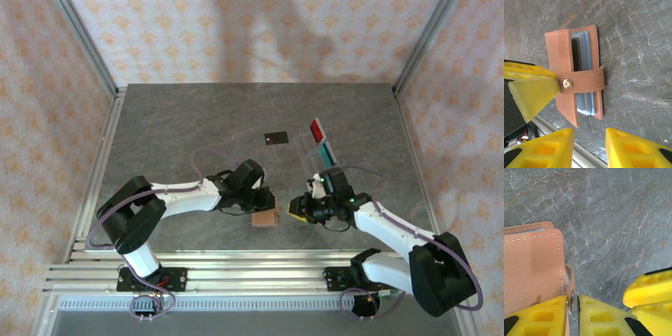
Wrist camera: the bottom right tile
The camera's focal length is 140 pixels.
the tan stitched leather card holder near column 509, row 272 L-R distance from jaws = 3.7 cm to the left
